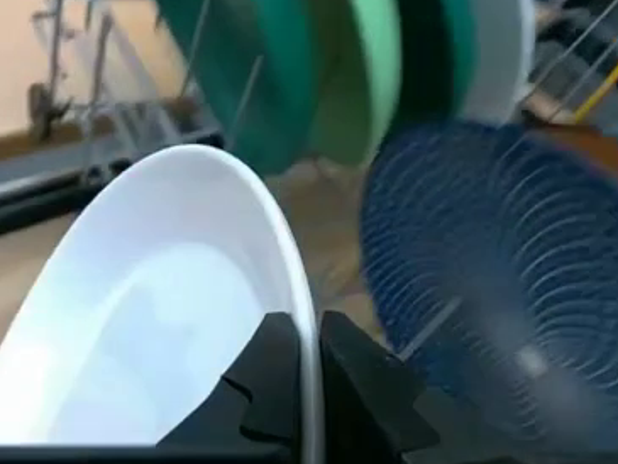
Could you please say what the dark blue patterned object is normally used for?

Serving or eating food

Let me know the depth of point (483,292). [mm] Answer in JSON.

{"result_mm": 246}

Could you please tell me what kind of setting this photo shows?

A dish rack

From where the camera stands, is the white plate at (139,315) or point (232,305) closer? Answer in JSON.

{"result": "point (232,305)"}

For point (36,38) and point (126,334), how much farther from the camera is the first, in mm? Answer in JSON.

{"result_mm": 316}

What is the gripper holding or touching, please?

A white dish

Of point (334,127) and point (27,36), which has the smaller depth? Answer in JSON.

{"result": "point (334,127)"}

